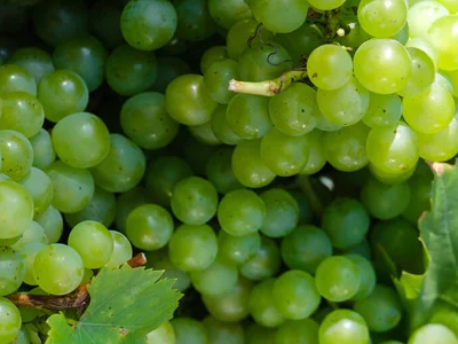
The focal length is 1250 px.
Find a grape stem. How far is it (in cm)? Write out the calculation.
Pixel: (68, 299)
Endpoints: (17, 306), (145, 263)
Size in the image = √((145 − 17)² + (306 − 263)²) = 135 px
Actual size ≈ 3.4 cm
Distance = focal length × actual size / size in the image = 1250 × 3.4 / 135 = 31.5 cm
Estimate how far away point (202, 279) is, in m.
0.353
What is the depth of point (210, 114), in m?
0.340
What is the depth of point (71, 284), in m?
0.309
